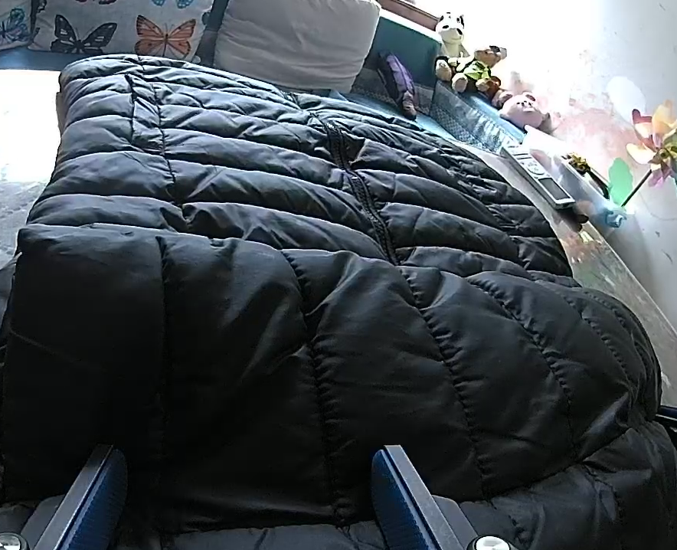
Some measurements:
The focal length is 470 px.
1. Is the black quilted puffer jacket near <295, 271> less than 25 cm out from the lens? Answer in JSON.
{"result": true}
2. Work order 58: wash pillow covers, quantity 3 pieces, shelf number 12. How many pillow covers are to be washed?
The work order lists 3 pieces to be washed.
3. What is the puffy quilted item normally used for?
Keeping someone warm
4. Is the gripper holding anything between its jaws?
No, its jaws are open
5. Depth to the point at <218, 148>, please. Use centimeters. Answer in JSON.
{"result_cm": 29.8}
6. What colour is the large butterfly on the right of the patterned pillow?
Orange
